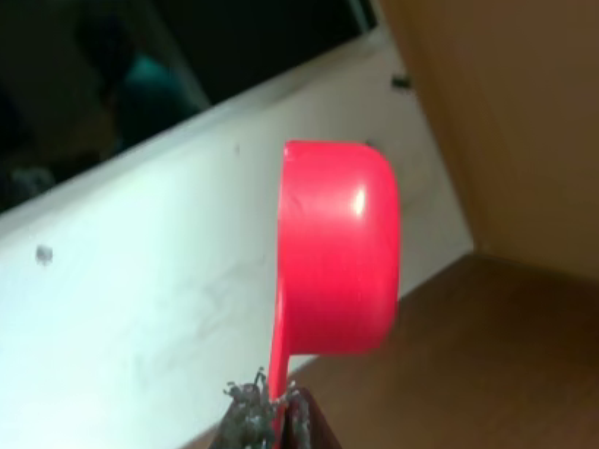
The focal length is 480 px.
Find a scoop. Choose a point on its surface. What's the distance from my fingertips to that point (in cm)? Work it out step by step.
Where the fingertips would meet: at (281, 410), depth ≈ 9.5 cm
Scoop: at (339, 206), depth ≈ 10.3 cm
Ahead = object depth - fingertip depth = 10.3 - 9.5 = 0.8 cm
Right of the fingertips ≈ 1.3 cm
Down from the fingertips ≈ -4.1 cm
Total distance = sqrt(ahead^2 + right^2 + down^2) = sqrt(0.8^2 + 1.3^2 + (-4.1)^2) = 4.4 cm
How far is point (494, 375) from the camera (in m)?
0.550
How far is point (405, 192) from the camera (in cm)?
75.7
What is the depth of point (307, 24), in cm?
68.0
